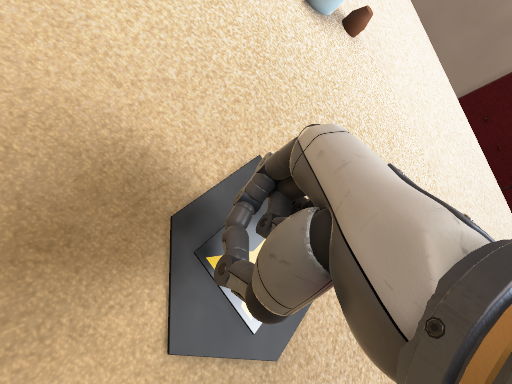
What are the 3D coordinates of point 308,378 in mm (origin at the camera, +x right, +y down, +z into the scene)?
(41, 145, 231)

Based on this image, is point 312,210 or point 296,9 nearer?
point 312,210

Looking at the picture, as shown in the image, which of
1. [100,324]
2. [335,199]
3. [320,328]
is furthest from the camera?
[320,328]

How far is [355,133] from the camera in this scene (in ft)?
1.34

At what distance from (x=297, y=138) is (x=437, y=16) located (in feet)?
7.50

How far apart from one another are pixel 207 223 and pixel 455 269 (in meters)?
0.17

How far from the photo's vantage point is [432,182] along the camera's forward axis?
529 millimetres

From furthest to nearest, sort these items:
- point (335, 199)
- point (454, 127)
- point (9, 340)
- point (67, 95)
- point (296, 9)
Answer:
point (454, 127) > point (296, 9) > point (67, 95) > point (9, 340) > point (335, 199)

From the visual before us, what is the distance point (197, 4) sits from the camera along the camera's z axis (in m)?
0.29

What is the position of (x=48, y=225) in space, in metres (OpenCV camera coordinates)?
(-0.111, 0.018, 0.159)

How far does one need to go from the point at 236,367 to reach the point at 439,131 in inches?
26.25

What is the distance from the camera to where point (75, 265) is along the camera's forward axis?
0.16 m

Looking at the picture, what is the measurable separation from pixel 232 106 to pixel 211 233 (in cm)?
12.5

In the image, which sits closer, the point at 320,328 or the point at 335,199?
the point at 335,199

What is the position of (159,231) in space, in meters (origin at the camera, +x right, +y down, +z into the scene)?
(-0.063, 0.026, 0.195)

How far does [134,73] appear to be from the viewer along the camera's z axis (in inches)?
8.72

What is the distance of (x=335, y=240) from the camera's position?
8.8 centimetres

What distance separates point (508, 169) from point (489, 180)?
4.032 ft

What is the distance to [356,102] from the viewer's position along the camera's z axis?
0.44m

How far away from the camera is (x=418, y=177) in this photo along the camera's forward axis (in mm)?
497

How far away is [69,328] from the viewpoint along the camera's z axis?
0.494 feet

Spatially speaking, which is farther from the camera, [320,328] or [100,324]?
[320,328]
